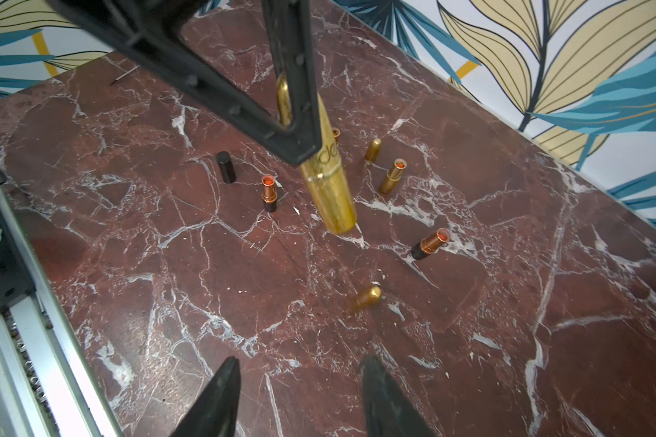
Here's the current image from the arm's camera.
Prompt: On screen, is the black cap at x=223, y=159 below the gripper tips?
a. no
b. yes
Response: a.

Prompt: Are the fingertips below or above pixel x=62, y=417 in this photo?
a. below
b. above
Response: b.

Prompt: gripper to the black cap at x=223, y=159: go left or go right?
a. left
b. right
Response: a.

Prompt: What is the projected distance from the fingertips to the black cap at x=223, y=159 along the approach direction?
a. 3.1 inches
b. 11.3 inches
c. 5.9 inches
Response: b.

